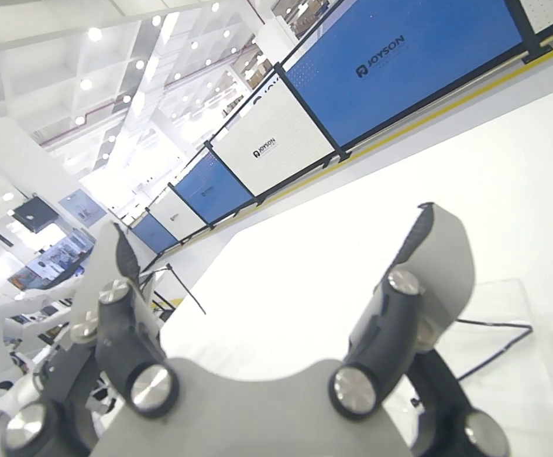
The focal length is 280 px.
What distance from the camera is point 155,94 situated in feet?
18.70

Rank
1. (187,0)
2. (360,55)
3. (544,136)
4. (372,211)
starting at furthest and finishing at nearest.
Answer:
(187,0) > (360,55) > (372,211) > (544,136)

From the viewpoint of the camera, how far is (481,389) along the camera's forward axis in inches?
7.64

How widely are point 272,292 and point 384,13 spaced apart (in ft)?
7.28

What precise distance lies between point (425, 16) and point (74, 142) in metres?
6.47

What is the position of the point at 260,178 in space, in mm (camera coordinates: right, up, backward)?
(-183, 640, -3240)

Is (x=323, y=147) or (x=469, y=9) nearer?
(x=469, y=9)

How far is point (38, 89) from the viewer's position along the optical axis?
429.9 centimetres

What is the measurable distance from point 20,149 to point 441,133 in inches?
238.81

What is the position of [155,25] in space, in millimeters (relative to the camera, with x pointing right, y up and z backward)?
(-2422, 4126, -4876)

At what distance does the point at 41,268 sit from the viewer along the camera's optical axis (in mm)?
4002

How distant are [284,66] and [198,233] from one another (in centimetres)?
318.5

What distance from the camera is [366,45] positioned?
1933 millimetres

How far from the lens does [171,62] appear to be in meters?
5.50

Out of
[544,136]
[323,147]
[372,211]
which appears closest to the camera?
[544,136]

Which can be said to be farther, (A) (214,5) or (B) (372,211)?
(A) (214,5)

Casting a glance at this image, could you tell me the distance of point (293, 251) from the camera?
0.53 m

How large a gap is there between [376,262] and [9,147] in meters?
6.11

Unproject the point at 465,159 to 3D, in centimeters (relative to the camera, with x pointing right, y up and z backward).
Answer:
(26.4, 9.8, -37.6)

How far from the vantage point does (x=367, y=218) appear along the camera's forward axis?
0.44 m

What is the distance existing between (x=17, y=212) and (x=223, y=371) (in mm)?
6105

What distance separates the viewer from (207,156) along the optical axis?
3.32 meters

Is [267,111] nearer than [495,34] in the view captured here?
No
